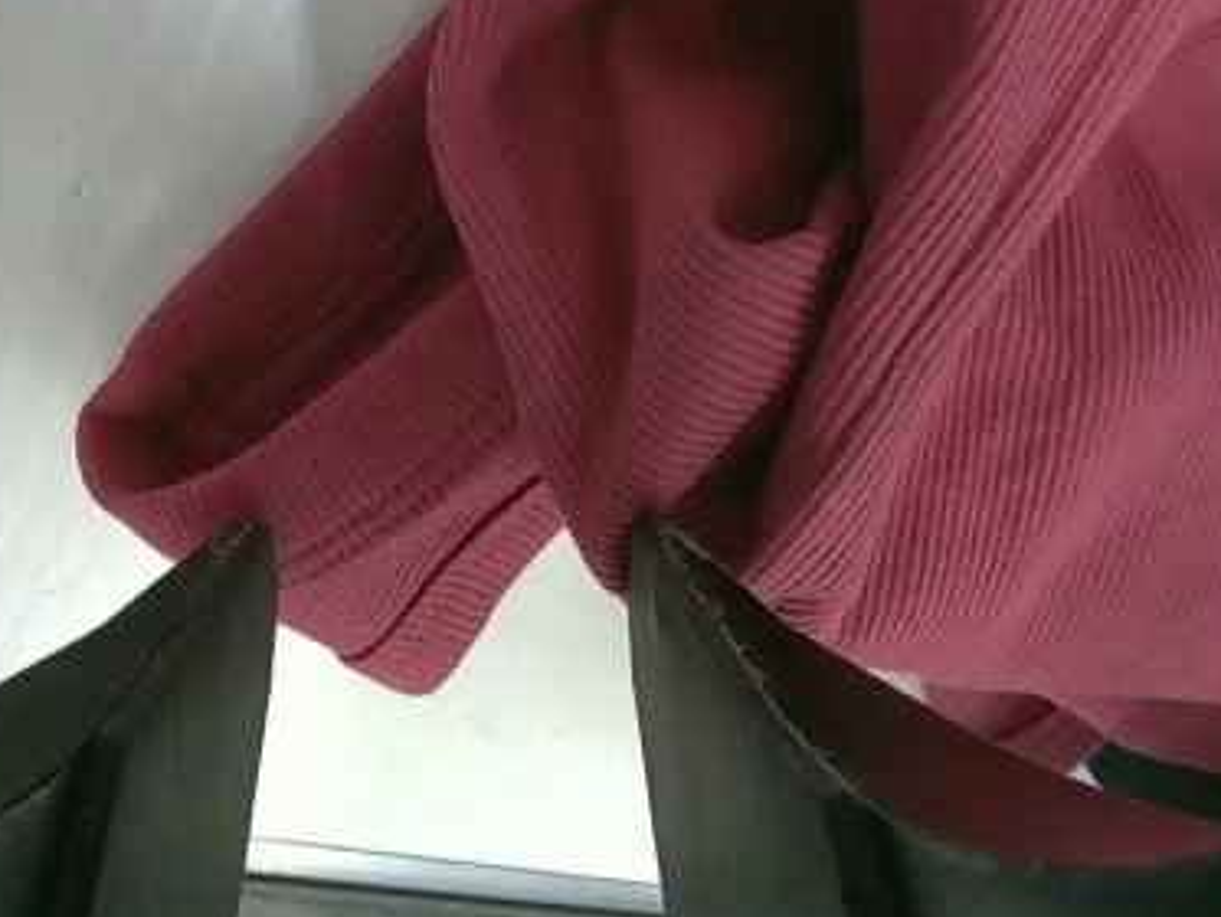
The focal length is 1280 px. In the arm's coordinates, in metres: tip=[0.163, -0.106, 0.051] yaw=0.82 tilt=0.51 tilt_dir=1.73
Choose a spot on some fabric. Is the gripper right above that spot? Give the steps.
Fabric: pixel (914, 168)
Where the gripper would land: (424, 506)
Error right in the image ≈ 0.045 m
Error up in the image ≈ 0.045 m
Image right, in the arm's axes = (cos(yaw), sin(yaw)) = (cos(0.82), sin(0.82)) = (0.682, 0.731)
Image up, in the arm's axes = (-sin(yaw), cos(yaw)) = (-0.731, 0.682)
Move = error right × image right + error up × image up = 0.045 × (0.682, 0.731) + 0.045 × (-0.731, 0.682) = (-0.002, 0.064) m
New position = tip + move = (0.163, -0.106) + (-0.002, 0.064) = (0.161, -0.042) m
Length of the move = √((-0.002)² + 0.064²) = 0.064 m
Lined up (within 0.02 m)? 0.064 ≥ 0.02, so no
